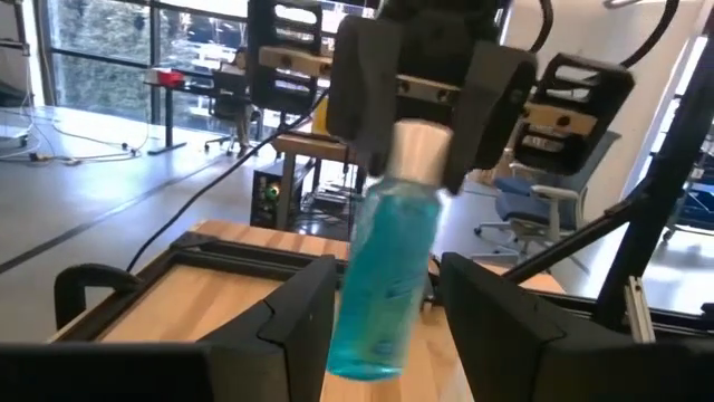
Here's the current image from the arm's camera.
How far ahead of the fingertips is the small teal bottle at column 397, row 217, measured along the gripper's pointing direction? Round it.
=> 1 cm
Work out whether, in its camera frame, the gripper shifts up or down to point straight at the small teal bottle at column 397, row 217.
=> up
